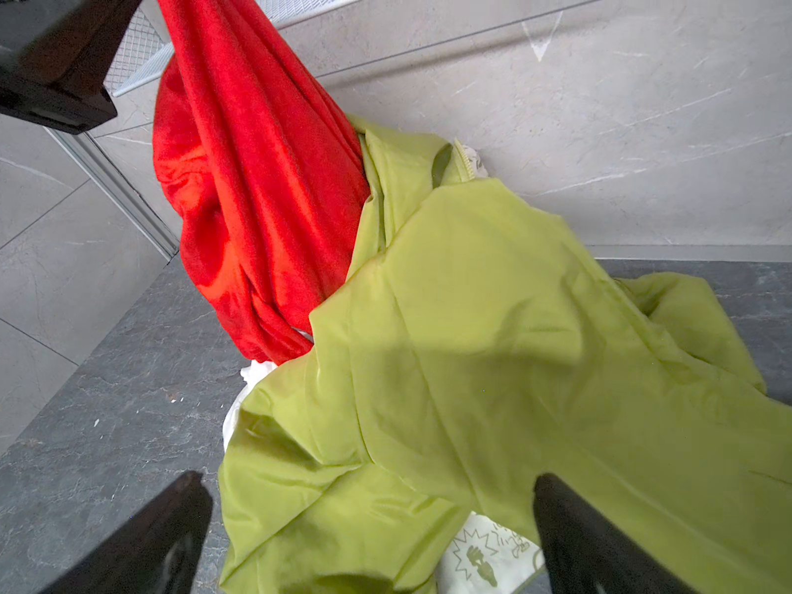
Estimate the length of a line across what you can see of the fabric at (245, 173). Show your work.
Physical size ~ 13.2 cm
Opposite edges: (167, 197), (357, 140)
Apparent size = sqrt((357 - 167)**2 + (197 - 140)**2) = 198 px
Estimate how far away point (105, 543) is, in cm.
6.8
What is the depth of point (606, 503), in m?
0.18
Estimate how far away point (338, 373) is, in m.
0.22
